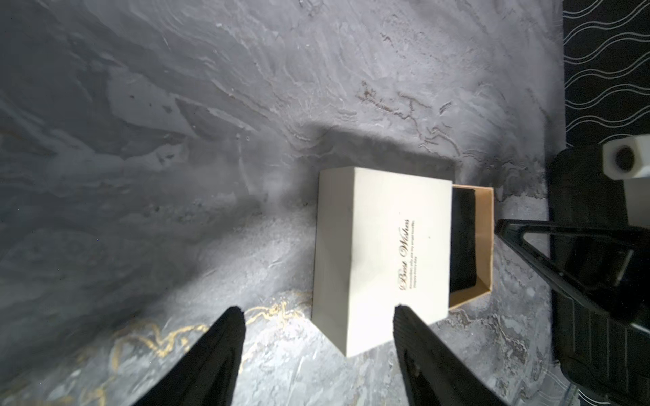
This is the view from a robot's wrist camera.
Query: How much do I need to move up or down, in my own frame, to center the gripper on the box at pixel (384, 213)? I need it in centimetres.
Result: Up: 2.1 cm
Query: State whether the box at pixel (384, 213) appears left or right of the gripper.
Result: Right
